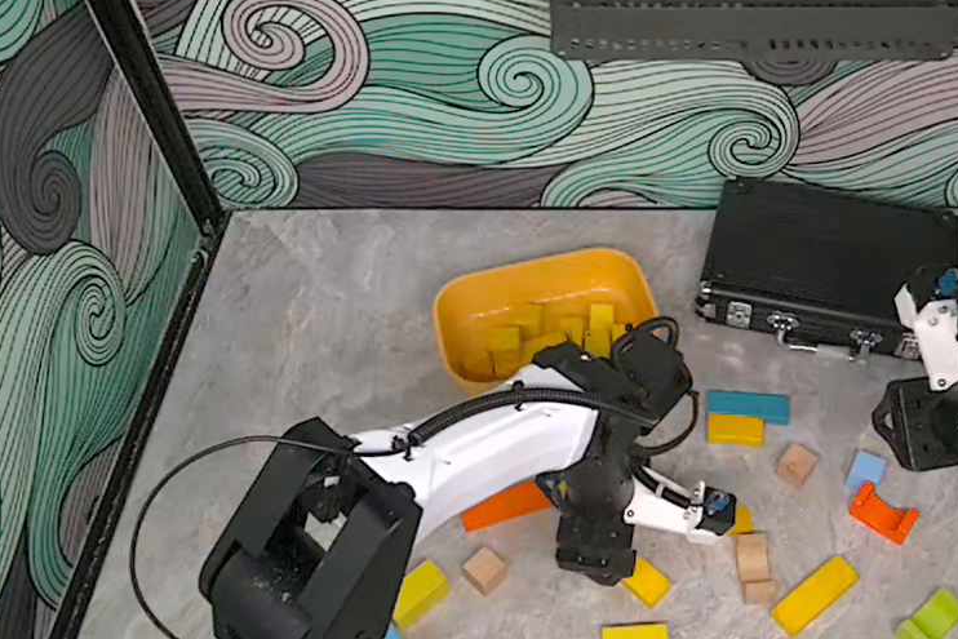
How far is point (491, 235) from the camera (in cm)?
121.5
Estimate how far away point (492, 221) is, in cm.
123.3
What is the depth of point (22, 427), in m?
0.893
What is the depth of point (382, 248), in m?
1.193
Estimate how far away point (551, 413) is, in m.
0.620
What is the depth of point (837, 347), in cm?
106.7
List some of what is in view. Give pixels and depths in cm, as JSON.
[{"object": "green arch block", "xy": [941, 616], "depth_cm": 86.8}, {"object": "natural wood square block", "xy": [797, 464], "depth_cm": 97.3}, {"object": "yellow block under teal", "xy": [723, 431], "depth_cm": 101.7}, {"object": "orange arch block", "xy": [868, 506], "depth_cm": 95.3}]
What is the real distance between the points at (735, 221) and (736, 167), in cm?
9.5
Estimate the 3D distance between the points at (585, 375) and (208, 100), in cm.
74.3
